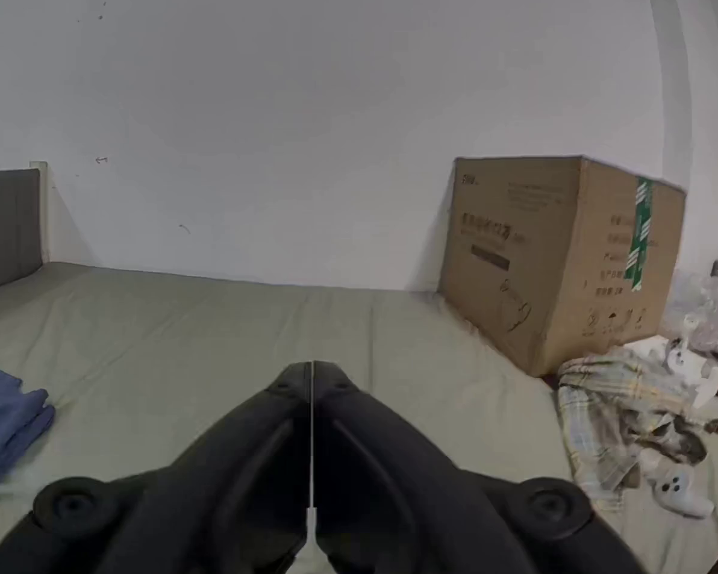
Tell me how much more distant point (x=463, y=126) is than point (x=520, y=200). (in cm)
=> From the viewpoint, point (x=463, y=126) is farther than point (x=520, y=200) by approximately 27.9 cm.
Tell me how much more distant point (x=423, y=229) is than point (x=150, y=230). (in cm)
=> From the viewpoint, point (x=423, y=229) is farther than point (x=150, y=230) by approximately 19.7 cm.
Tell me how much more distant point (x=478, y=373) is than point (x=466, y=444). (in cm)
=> From the viewpoint, point (x=478, y=373) is farther than point (x=466, y=444) by approximately 22.2 cm.
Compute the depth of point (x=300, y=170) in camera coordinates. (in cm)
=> The camera depth at point (x=300, y=170) is 104.4 cm.
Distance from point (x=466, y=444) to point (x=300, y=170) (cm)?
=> The distance of point (x=300, y=170) from point (x=466, y=444) is about 90.2 cm.
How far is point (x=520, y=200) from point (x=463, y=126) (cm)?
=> A string stretched from point (x=520, y=200) to point (x=463, y=126) would measure 44.4 cm.
